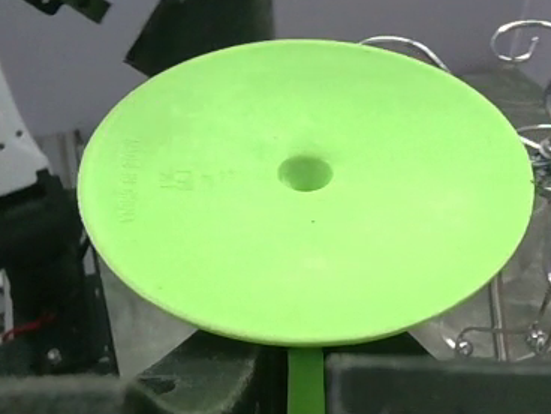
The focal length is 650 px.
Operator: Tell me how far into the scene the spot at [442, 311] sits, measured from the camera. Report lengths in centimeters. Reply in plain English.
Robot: From the viewpoint of this photo, the spot at [442, 311] is 8.5 cm away.
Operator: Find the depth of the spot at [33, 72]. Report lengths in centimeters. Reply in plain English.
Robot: The depth of the spot at [33, 72] is 84.2 cm.
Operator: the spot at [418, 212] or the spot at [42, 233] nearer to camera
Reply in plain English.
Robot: Between the spot at [418, 212] and the spot at [42, 233], the one more in the foreground is the spot at [418, 212].
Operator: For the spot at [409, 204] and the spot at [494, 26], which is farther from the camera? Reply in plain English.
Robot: In terms of distance to the camera, between the spot at [409, 204] and the spot at [494, 26] the larger belongs to the spot at [494, 26].
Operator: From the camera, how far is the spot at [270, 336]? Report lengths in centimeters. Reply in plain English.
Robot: Seen from the camera, the spot at [270, 336] lies at a depth of 8.5 cm.
